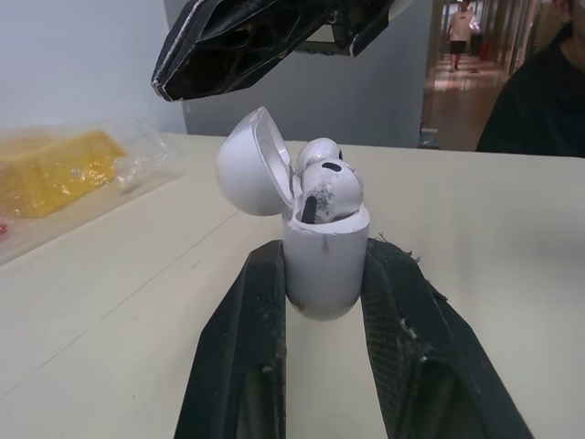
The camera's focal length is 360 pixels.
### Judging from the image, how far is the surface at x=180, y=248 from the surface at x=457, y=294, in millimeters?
roughly 246 millimeters

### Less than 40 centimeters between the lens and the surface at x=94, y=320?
yes

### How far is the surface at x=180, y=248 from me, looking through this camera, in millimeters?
roughly 344 millimeters

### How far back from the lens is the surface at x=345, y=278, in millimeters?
roughly 82 millimeters

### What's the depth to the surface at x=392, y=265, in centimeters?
roughly 7.7 centimeters

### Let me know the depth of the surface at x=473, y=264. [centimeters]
roughly 28.2 centimeters

